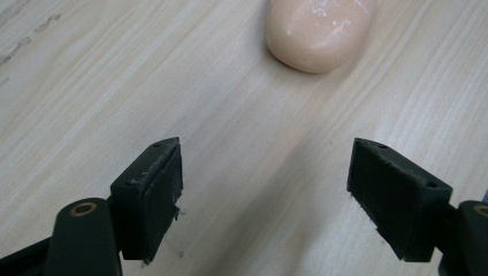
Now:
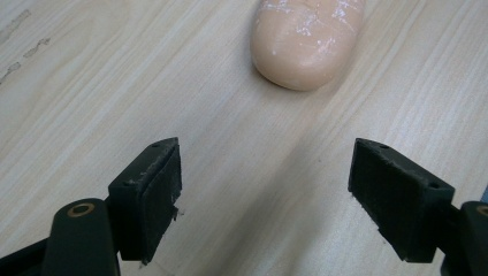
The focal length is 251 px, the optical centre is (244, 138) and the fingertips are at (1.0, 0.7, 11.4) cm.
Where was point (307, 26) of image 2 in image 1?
[323, 6]
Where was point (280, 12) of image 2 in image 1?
out of view
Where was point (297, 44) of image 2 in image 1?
[312, 24]
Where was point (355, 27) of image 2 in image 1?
[370, 9]
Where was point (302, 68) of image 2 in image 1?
[316, 48]
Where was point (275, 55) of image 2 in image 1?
[290, 35]
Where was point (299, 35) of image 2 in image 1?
[315, 15]
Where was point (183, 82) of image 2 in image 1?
[195, 61]
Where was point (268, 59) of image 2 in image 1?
[283, 39]
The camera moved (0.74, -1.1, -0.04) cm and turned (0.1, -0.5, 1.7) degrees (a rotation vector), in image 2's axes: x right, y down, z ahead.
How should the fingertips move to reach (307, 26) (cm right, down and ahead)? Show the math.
In image 1: (323, 6)
Lens distortion: small
Without the rotation = (323, 6) rotated by (-0.1, 0.5, -1.7) degrees = (321, 4)
Parallax in y = 4 − 26 = -22 px
Pixels from centre = 4 − 138 = -134 px
Depth = (focal length × move down − pixels from centre × move ahead) / parallax = (251 × (-1.1) − (-134) × (-0.04)) / (-22) = (-276.1 − 5.36) / (-22) = -281.46 / (-22) = 12.8 cm
Right of the camera = (x − centre x) × depth / focal length = (307 − 244) × 12.8 / 251 = 3.2 cm
Down from the camera = (y − centre y) × depth / focal length = (26 − 138) × 12.8 / 251 = -5.7 cm
From the fingertips = (right, down, depth) − fingertips = (3.2, -5.7, 12.8) − (1.0, 0.7, 11.4) = (2.2, -6.4, 1.4) cm
Is that point where the fingertips would close? no
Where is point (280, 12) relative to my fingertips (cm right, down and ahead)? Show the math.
In image 1: out of view, so can't triangulate
Depth by eye ≈ 13.3 cm
Right of the camera = (x − centre x) × depth / focal length = (280 − 244) × 13.3 / 251 = 1.9 cm
Down from the camera = (y − centre y) × depth / focal length = (12 − 138) × 13.3 / 251 = -6.7 cm
From the fingertips = (right, down, depth) − fingertips = (1.9, -6.7, 13.3) − (1.0, 0.7, 11.4) = (0.9, -7.4, 1.9) cm
Is that point where the fingertips would close? no
